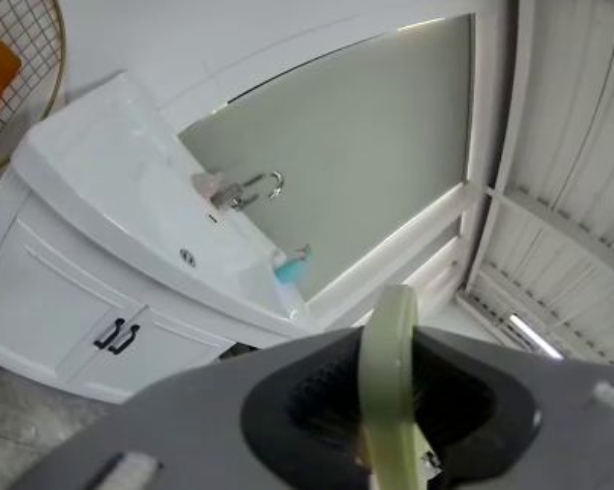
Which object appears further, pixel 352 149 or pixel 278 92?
pixel 352 149

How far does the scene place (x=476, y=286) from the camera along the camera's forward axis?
11.914 ft

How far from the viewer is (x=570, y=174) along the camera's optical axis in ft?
3.283

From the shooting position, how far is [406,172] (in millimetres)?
1470

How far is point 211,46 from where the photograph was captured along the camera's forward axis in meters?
0.566

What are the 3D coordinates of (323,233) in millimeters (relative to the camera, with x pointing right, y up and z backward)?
(106, 73, -1504)

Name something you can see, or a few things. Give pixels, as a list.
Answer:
- soap dish (392, 399)

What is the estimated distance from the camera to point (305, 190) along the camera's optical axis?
48.30 inches

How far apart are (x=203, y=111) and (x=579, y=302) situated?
380.3cm

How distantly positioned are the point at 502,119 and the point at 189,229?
218.6 centimetres

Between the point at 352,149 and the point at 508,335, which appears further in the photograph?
the point at 508,335

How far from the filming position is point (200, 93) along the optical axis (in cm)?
65.0

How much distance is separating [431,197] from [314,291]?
1.341 m

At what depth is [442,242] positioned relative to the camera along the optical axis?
101.81 inches

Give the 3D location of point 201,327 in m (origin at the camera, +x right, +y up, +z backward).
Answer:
(-0.255, -0.197, -0.549)

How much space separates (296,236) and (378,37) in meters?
1.170

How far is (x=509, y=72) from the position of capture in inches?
37.21

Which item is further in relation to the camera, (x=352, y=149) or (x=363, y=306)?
(x=363, y=306)
